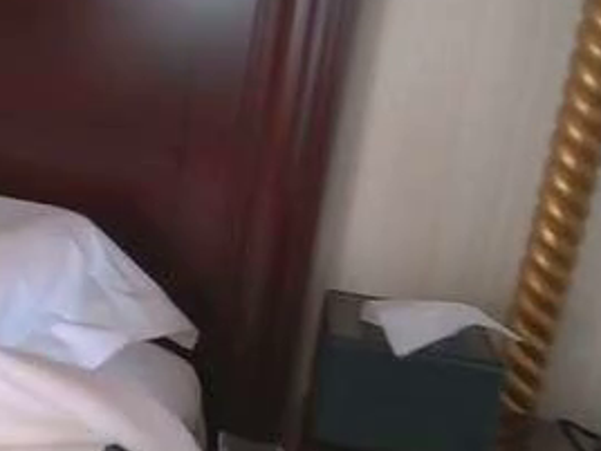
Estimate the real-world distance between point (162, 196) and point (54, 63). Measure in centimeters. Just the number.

17.9

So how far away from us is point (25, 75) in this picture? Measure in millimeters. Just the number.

907

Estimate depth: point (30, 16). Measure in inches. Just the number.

35.0

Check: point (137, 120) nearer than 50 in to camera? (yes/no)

Yes.

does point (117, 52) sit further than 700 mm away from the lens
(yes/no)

Yes.

